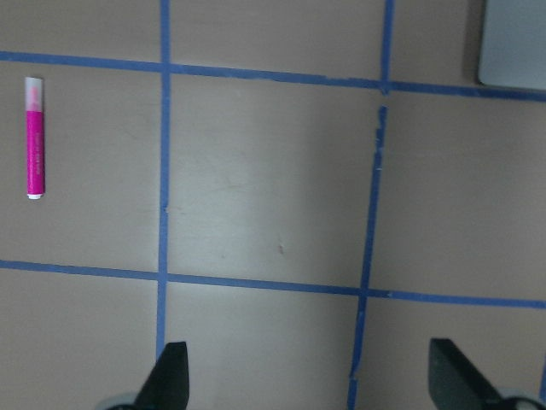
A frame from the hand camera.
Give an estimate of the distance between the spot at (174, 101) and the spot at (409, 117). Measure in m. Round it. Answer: Approximately 0.26 m
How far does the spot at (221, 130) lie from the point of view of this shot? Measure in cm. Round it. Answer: Approximately 44 cm
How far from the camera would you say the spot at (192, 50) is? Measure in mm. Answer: Approximately 427 mm
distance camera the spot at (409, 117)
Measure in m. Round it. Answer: Approximately 0.44 m
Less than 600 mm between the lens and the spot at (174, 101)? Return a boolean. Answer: True
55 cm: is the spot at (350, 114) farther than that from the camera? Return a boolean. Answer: False
